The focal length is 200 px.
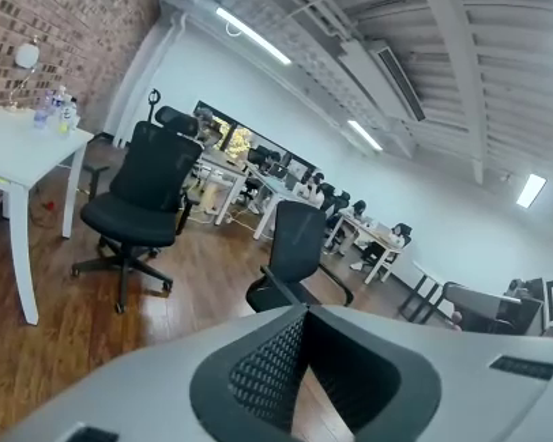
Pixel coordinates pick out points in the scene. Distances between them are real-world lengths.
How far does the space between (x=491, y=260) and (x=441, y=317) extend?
4.676 ft

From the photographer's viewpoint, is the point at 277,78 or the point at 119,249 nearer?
the point at 119,249

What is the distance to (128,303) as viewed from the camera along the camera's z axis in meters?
1.120

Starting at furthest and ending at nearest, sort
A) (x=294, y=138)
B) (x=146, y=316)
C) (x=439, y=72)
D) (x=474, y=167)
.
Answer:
(x=294, y=138), (x=474, y=167), (x=439, y=72), (x=146, y=316)

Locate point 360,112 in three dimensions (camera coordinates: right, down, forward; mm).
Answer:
(1895, -2518, 4059)

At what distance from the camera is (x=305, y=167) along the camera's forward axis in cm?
509.1

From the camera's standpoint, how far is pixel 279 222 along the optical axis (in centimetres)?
105.5

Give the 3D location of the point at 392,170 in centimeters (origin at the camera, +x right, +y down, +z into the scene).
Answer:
(281.6, -119.9, 437.0)

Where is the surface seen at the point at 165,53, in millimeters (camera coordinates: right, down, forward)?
(-1892, -2595, 2515)

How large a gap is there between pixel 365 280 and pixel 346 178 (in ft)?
9.902

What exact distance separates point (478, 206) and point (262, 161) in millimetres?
4343

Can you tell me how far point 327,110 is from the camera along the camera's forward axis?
155.05 inches

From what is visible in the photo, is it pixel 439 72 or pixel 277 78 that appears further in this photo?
pixel 277 78

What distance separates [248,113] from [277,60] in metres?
1.214

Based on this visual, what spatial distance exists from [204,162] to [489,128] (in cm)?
387.5

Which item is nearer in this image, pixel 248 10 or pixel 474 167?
pixel 248 10

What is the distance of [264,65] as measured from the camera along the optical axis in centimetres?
294.5

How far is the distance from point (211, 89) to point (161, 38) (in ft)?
4.190

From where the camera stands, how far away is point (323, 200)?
332.7cm

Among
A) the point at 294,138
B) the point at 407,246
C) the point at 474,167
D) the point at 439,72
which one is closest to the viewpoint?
the point at 439,72

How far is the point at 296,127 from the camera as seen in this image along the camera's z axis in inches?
177.42

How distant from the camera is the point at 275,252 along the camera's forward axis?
1.063 m

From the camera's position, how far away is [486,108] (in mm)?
1536
